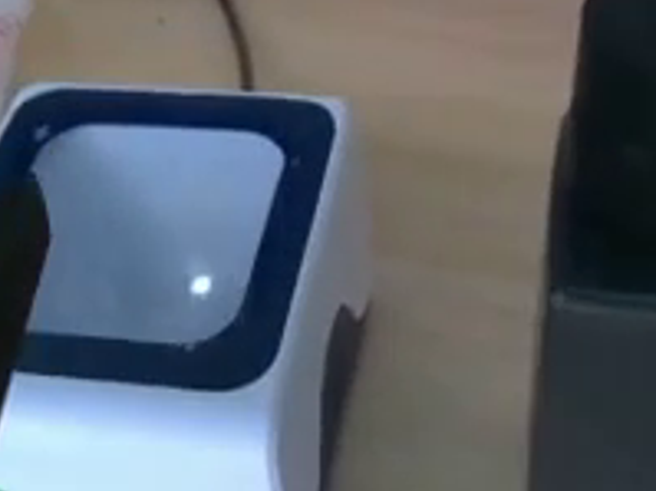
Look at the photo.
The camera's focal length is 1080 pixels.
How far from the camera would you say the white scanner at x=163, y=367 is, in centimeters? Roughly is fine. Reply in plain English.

From where the picture was taken, the white scanner at x=163, y=367 is about 23 cm away.

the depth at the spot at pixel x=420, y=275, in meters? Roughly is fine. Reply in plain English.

The estimated depth of the spot at pixel x=420, y=275 from the camera is 0.33 m.

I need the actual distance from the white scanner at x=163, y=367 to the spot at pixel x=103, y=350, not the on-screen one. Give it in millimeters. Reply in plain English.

The distance from the white scanner at x=163, y=367 to the spot at pixel x=103, y=350 is 15 mm.

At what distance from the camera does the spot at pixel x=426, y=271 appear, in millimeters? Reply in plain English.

In camera coordinates, the spot at pixel x=426, y=271 has a depth of 335 mm.

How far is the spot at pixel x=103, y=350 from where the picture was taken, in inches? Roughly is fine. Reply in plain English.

The spot at pixel x=103, y=350 has a depth from the camera of 9 in.

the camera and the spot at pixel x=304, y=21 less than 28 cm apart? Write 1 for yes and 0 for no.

0

